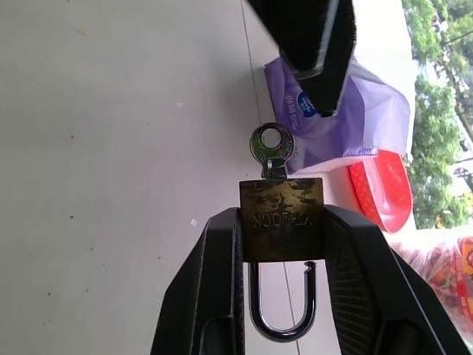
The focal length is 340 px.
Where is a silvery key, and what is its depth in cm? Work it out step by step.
Position in the image: (270, 151)
Edge pixels: (250, 150), (292, 150)
Apparent size = 292 - 250 = 42 px
True size ≈ 1.3 cm
Depth = focal length * true size / apparent size = 340 * 1.3 / 42 = 10.5 cm
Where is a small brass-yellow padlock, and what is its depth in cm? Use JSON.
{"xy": [281, 217], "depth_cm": 9.6}
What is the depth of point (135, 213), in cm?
23.2
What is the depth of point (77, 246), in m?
0.199
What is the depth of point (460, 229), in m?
0.415
